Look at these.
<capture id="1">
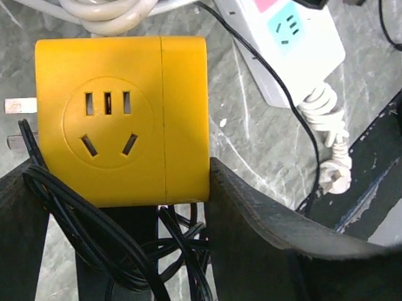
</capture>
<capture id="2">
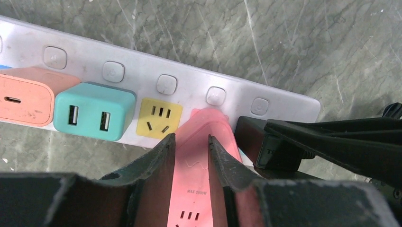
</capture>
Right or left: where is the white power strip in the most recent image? Left
